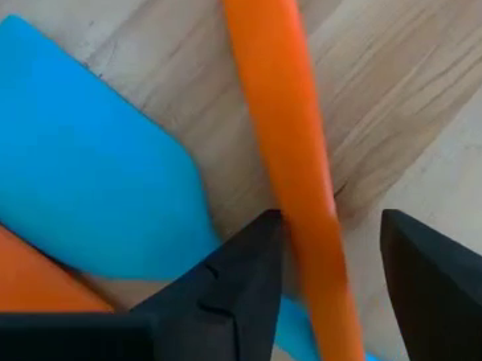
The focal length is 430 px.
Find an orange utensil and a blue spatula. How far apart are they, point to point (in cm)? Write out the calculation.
Orange utensil: at (290, 139), depth: about 9.2 cm
Blue spatula: at (66, 158), depth: about 8.8 cm
Gap across the image: about 4.6 cm
Depth gap = 9.2 - 8.8 = 0.4 cm
Total distance = sqrt(gap across the image^2 + depth gap^2) = sqrt(4.6^2 + 0.4^2) = 4.6 cm
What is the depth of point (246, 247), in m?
0.080
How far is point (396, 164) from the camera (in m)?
0.104
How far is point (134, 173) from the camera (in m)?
0.090
